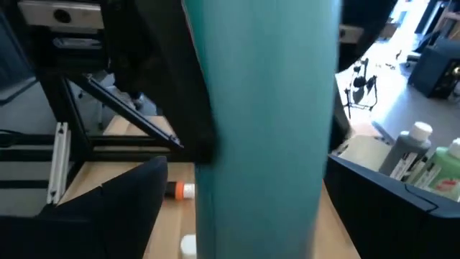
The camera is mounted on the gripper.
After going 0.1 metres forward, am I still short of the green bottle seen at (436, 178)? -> Yes.
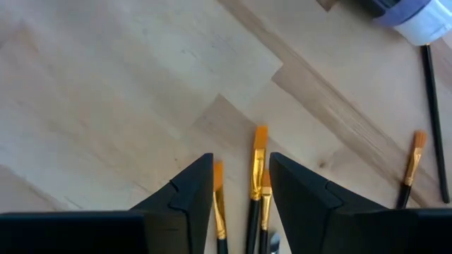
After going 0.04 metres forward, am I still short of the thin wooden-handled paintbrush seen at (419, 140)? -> Yes.
